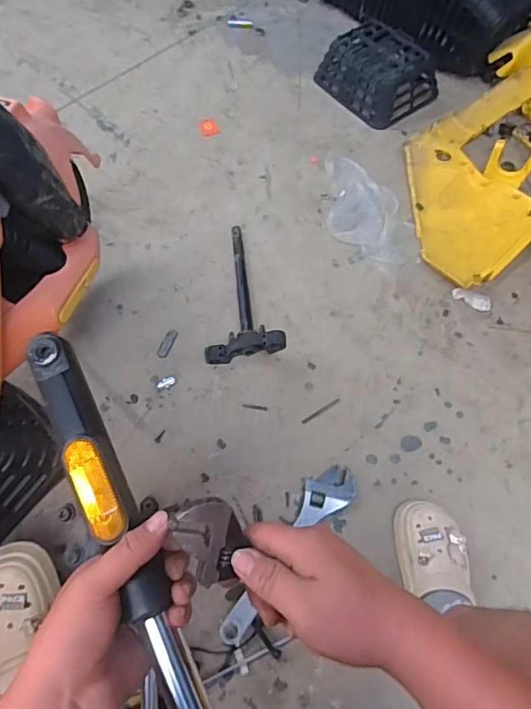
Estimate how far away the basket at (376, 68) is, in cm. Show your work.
Edge pixels: (335, 39), (422, 108)
Real span ~ 33.2 cm
Span in the image = sqrt((422 - 335)**2 + (108 - 39)**2) = 111 px
Focal length ~ 500 px
Depth = focal length * real span / span in the image = 500 * 33.2 / 111 = 149.5 cm
